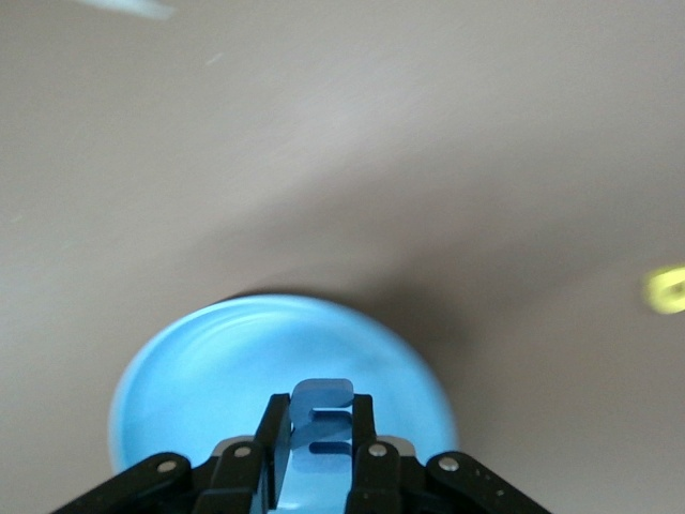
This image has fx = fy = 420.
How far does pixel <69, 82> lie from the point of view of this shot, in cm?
22 cm
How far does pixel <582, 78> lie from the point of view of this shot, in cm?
21 cm
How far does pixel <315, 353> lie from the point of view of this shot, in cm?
24 cm
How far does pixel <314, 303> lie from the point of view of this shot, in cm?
22 cm
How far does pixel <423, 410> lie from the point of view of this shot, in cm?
24 cm
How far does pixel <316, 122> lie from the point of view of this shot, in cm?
22 cm
